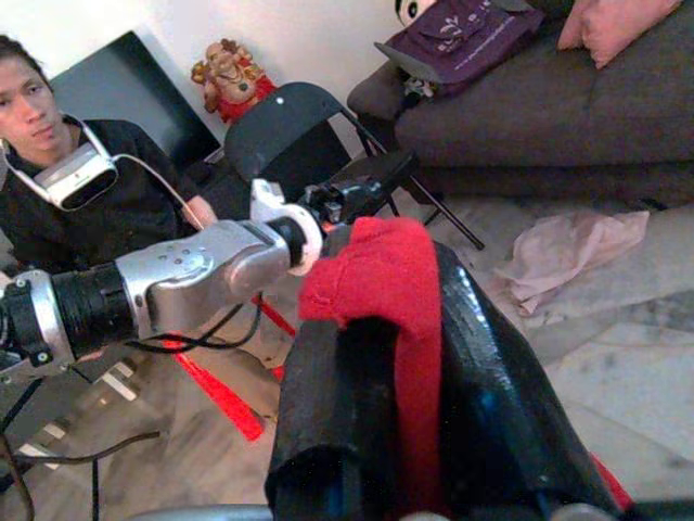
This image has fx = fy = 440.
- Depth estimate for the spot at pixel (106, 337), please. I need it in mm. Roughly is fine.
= 300
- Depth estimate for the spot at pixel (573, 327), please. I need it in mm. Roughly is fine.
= 987
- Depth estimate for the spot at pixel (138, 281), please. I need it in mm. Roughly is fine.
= 307
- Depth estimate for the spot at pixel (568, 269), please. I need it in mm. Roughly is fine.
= 1055
